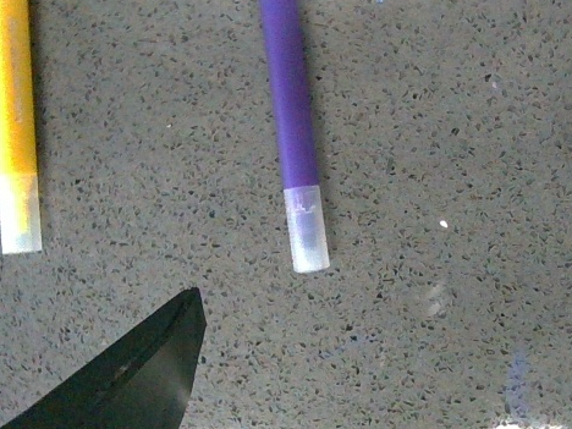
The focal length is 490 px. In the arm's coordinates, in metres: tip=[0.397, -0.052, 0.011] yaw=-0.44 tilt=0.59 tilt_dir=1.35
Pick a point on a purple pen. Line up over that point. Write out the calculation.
Purple pen: at (282, 34)
Where the gripper would land: (402, 270)
Offset right in the picture ≈ -0.049 m
Offset up in the picture ≈ 0.094 m
Picture right, in the arm's axes = (cos(yaw), sin(yaw)) = (cos(-0.44), sin(-0.44)) = (0.905, -0.426)
Picture up, in the arm's axes = (-sin(yaw), cos(yaw)) = (0.426, 0.905)
Move = offset right × picture right + offset up × picture up = -0.049 × (0.905, -0.426) + 0.094 × (0.426, 0.905) = (-0.004, 0.106) m
New position = tip + move = (0.397, -0.052) + (-0.004, 0.106) = (0.393, 0.054) m
Length of the move = √((-0.004)² + 0.106²) = 0.106 m
Lined up already (within 0.02 m)? 0.106 ≥ 0.02, so no
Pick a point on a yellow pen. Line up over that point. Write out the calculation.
Yellow pen: at (5, 0)
Where the gripper would land: (402, 270)
Offset right in the picture ≈ -0.172 m
Offset up in the picture ≈ 0.111 m
Picture right, in the arm's axes = (cos(yaw), sin(yaw)) = (cos(-0.44), sin(-0.44)) = (0.905, -0.426)
Picture up, in the arm's axes = (-sin(yaw), cos(yaw)) = (0.426, 0.905)
Move = offset right × picture right + offset up × picture up = -0.172 × (0.905, -0.426) + 0.111 × (0.426, 0.905) = (-0.108, 0.174) m
New position = tip + move = (0.397, -0.052) + (-0.108, 0.174) = (0.289, 0.122) m
Length of the move = √((-0.108)² + 0.174²) = 0.205 m
Lined up already (within 0.02 m)? 0.205 ≥ 0.02, so no
